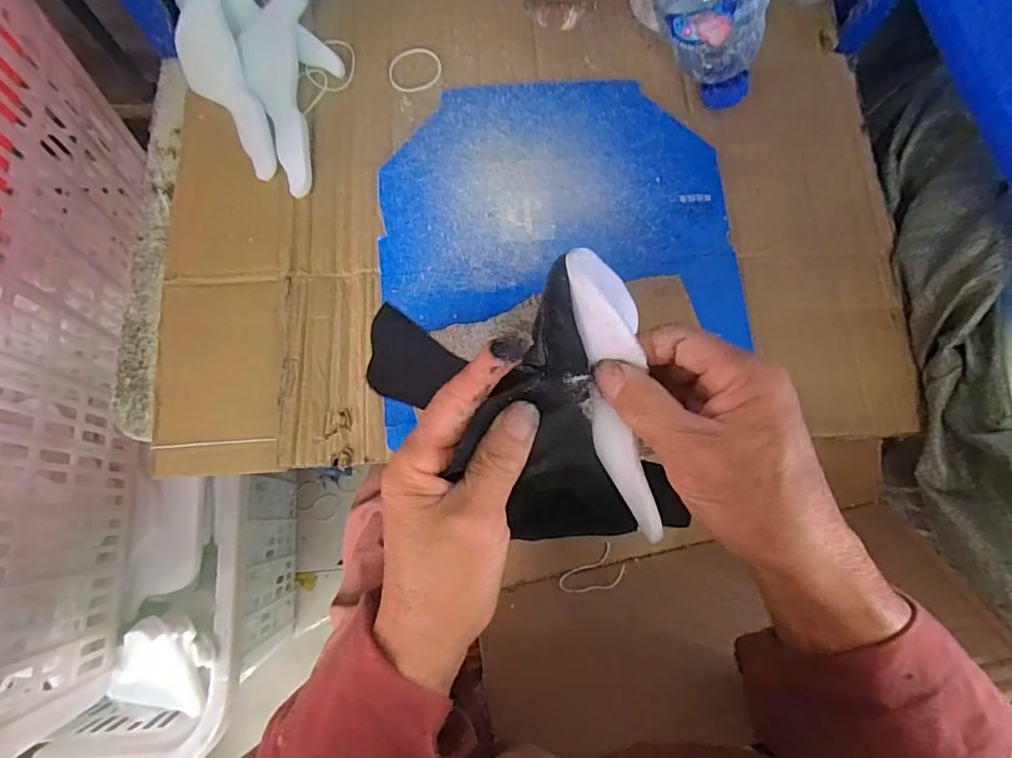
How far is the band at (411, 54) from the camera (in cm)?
50.4
